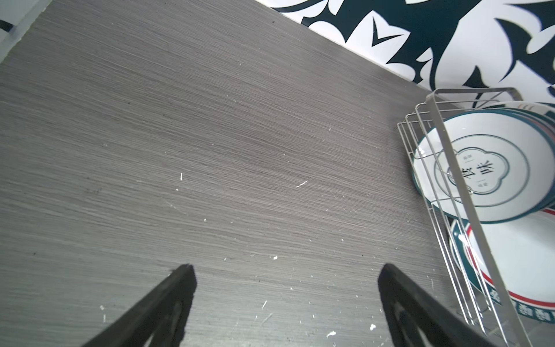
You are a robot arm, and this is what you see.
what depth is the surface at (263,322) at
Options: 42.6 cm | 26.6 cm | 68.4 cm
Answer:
26.6 cm
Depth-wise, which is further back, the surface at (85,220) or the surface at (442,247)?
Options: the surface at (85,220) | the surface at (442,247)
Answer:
the surface at (442,247)
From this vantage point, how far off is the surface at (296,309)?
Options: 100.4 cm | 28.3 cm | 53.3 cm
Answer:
28.3 cm
